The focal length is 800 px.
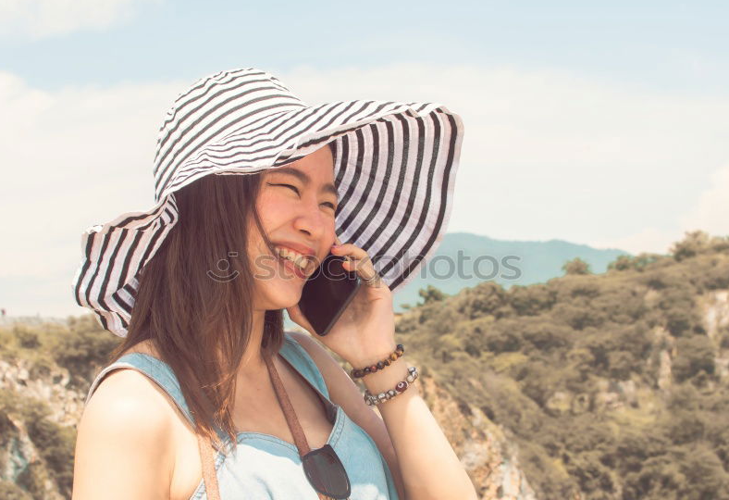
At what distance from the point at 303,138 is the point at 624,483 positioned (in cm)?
3666

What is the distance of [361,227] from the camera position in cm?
210

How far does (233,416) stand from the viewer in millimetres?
1517

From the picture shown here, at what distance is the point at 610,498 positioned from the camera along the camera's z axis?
112 feet

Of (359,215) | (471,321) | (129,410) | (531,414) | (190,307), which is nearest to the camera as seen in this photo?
(129,410)

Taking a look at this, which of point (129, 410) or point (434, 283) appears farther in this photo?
point (434, 283)

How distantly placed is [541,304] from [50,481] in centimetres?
3926

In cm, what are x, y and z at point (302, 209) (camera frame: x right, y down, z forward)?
(-13, -8, 165)

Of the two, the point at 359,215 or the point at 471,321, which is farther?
the point at 471,321

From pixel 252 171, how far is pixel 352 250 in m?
0.42

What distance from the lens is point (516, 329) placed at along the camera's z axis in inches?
1774

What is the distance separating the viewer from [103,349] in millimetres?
19883

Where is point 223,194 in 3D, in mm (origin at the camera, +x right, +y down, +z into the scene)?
(-278, -108, 1570)

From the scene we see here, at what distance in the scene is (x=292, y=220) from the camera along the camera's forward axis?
164 centimetres

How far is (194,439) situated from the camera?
1371mm

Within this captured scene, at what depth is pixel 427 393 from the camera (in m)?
23.5

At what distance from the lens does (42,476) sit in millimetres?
16918

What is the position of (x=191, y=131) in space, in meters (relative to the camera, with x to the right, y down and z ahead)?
(-0.37, -0.25, 1.71)

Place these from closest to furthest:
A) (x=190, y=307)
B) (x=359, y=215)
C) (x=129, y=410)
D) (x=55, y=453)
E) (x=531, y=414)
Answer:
1. (x=129, y=410)
2. (x=190, y=307)
3. (x=359, y=215)
4. (x=55, y=453)
5. (x=531, y=414)

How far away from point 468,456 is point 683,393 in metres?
22.1

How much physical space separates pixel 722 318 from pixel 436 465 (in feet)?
178

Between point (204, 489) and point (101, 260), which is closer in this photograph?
point (204, 489)

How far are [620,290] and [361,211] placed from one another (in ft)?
176
